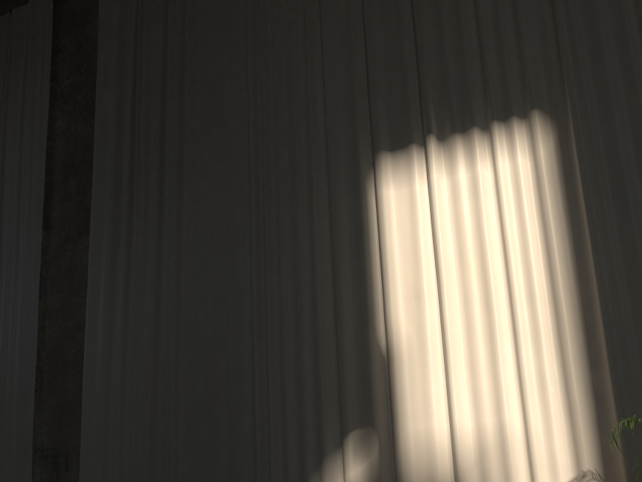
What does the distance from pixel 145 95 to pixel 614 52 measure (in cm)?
576

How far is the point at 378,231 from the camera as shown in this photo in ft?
22.5

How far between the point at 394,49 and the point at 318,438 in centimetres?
424

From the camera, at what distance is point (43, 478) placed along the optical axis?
26.8 feet

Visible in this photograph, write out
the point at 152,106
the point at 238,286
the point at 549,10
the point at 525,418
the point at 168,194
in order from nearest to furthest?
the point at 525,418 → the point at 549,10 → the point at 238,286 → the point at 168,194 → the point at 152,106

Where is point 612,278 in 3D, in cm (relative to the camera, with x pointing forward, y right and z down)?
(560, 253, 32)

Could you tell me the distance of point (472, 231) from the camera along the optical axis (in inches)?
249

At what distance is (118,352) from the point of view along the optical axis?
7875 mm

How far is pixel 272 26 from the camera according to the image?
326 inches

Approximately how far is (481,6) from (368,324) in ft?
11.3

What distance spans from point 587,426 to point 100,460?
5.53 meters

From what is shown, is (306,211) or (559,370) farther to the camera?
(306,211)

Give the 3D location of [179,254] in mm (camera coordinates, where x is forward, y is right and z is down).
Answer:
(7957, -1713, 172)

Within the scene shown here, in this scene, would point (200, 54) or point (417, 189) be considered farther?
point (200, 54)

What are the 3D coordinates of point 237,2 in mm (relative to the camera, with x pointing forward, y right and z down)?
(8718, -1053, -2979)

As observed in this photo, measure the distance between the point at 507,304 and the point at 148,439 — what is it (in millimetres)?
4316

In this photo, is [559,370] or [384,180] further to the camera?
[384,180]

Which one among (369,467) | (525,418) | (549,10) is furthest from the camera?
(549,10)

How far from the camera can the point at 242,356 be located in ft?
23.3

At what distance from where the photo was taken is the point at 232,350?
283 inches

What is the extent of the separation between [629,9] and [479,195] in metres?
2.12

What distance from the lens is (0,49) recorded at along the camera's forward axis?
11.0 metres

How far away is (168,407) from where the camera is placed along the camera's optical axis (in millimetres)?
7402
